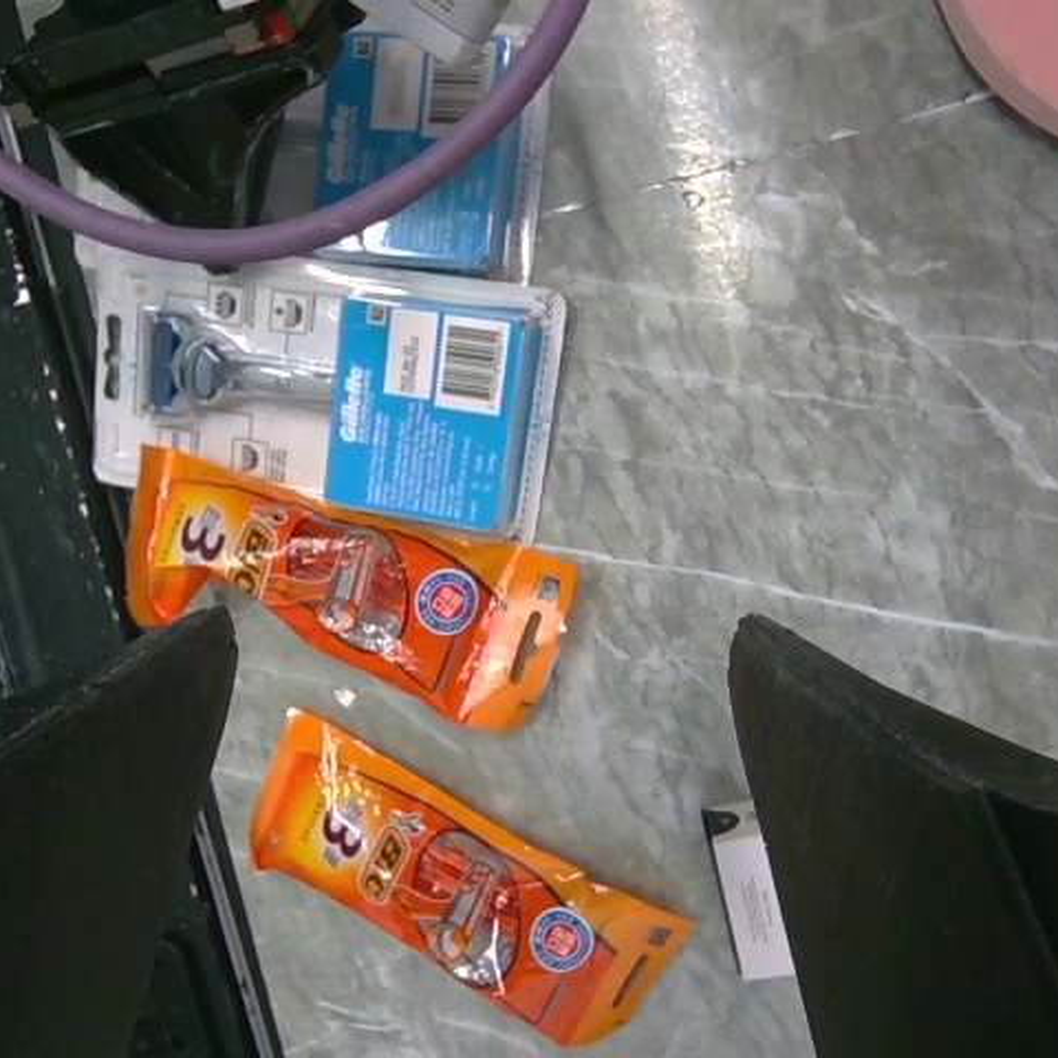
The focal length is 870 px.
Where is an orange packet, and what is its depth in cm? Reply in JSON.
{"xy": [560, 948], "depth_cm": 34.1}
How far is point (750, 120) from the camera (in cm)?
31.7
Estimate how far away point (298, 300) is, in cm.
35.5
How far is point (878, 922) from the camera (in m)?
0.088
